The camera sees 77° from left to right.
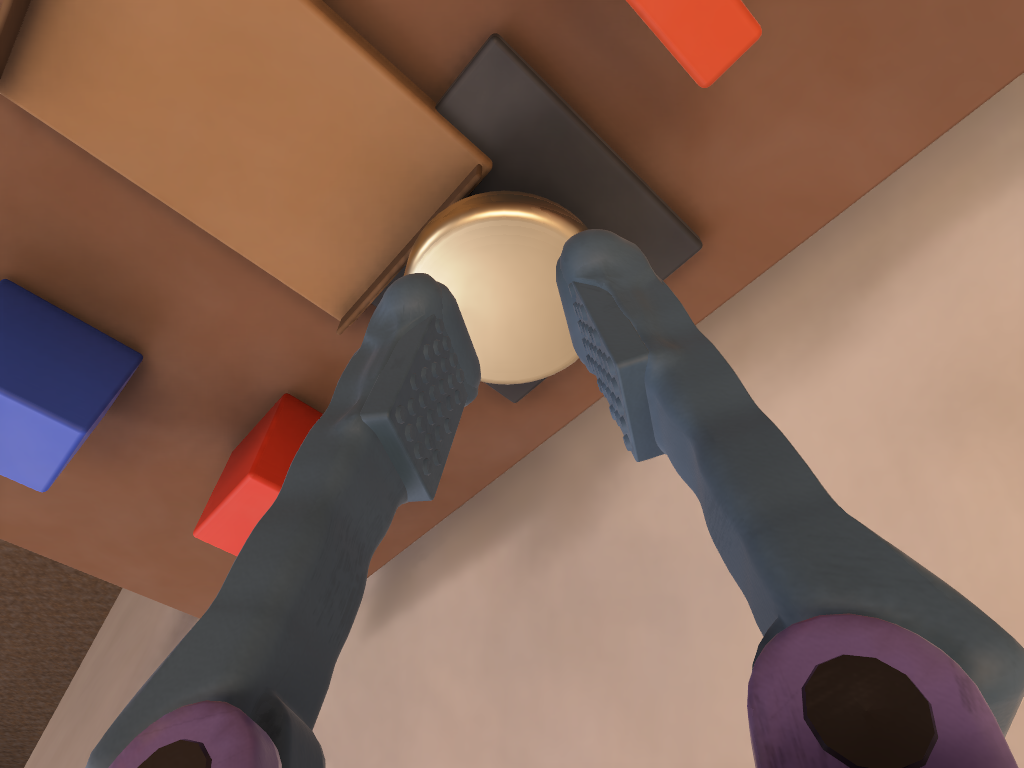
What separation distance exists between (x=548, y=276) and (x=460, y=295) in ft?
0.091

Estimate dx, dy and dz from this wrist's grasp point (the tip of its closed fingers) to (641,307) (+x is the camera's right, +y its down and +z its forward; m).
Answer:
(0.020, 0.002, -0.029)

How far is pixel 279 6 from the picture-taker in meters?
0.178

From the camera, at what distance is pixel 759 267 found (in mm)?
241

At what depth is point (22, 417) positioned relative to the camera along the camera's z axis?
0.735ft

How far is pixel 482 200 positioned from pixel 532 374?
6.1cm

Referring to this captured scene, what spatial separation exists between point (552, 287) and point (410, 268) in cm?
4.4

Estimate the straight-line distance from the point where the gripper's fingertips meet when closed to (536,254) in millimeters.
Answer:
61

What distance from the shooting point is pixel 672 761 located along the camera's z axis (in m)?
0.219

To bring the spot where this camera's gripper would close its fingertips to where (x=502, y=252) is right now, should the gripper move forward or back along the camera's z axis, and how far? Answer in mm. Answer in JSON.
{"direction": "forward", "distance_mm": 55}

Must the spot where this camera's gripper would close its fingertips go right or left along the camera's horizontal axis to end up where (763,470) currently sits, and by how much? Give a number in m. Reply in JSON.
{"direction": "right", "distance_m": 0.029}

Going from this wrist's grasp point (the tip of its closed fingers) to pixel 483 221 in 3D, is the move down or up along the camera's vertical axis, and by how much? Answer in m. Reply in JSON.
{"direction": "up", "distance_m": 0.032}

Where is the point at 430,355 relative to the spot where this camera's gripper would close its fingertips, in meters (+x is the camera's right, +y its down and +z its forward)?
(-0.016, 0.009, -0.018)

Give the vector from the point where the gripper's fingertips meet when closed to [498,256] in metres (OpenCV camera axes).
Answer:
(-0.005, -0.023, 0.056)

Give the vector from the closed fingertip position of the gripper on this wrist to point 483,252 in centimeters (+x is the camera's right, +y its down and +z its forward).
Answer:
(-0.9, -2.4, 5.5)

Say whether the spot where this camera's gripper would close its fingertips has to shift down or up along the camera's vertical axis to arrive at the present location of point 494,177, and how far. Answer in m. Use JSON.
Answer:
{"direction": "up", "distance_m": 0.054}

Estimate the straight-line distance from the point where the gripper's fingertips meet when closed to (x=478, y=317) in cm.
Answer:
7.0

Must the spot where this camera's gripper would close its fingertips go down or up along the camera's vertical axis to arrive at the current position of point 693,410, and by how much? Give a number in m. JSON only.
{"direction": "down", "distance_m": 0.018}

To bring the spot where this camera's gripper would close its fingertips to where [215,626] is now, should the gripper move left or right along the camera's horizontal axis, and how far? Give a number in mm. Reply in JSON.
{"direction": "left", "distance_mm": 37}

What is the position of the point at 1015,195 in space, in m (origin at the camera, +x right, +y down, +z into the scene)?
(0.187, -0.070, 0.237)
